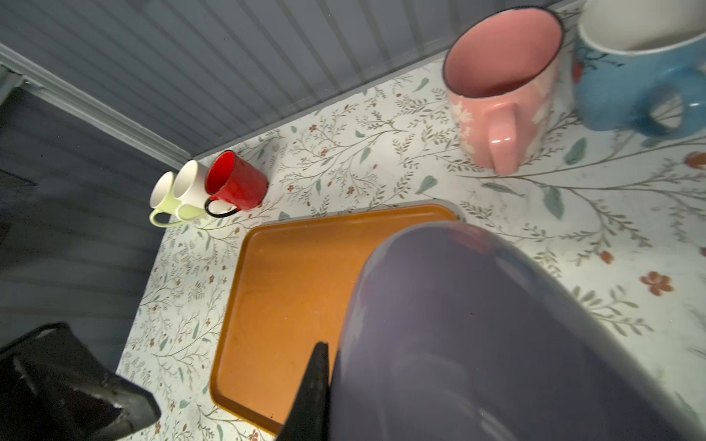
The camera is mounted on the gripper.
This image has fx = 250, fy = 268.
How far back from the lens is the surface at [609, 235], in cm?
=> 21.8 cm.
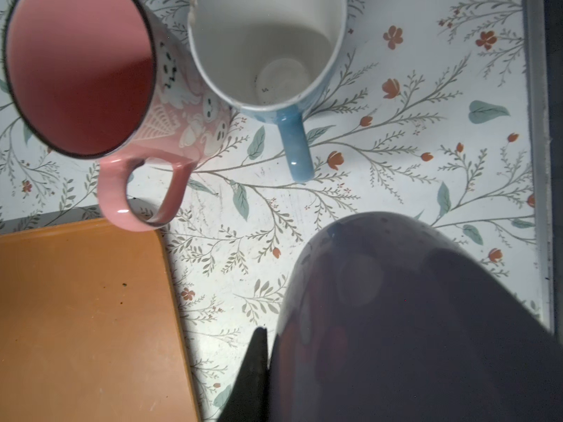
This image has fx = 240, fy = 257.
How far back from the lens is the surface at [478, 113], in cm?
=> 20.4 cm.
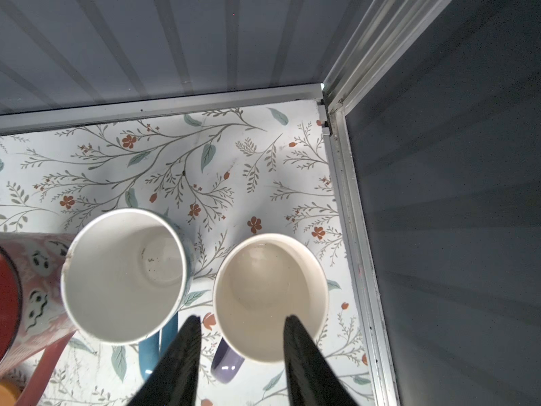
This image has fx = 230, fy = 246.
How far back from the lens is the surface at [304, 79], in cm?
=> 30.9 cm.
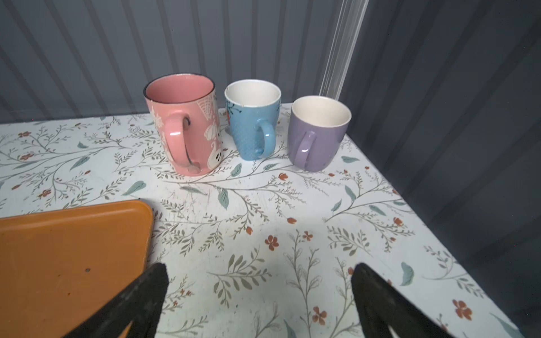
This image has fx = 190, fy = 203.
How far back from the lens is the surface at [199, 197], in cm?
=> 26.9 cm.
